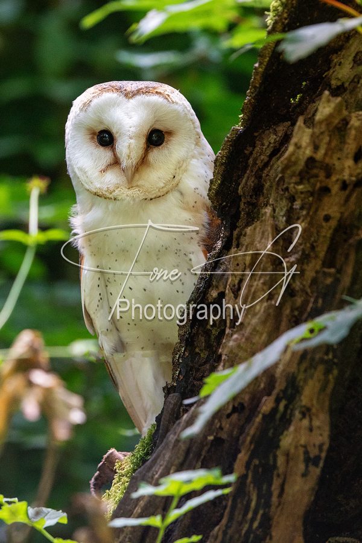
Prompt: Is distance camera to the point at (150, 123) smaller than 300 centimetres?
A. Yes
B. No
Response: A.

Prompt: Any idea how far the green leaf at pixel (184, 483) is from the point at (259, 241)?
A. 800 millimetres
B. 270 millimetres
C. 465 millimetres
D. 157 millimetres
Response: B.

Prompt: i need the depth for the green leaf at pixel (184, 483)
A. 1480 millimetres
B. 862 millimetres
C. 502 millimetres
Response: B.

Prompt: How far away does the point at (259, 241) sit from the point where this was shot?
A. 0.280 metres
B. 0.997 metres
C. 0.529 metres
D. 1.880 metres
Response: B.

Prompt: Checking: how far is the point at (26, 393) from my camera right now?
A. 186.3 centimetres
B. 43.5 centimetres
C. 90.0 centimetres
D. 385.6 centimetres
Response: C.

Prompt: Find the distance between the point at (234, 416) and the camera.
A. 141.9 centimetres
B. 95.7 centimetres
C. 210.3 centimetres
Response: B.

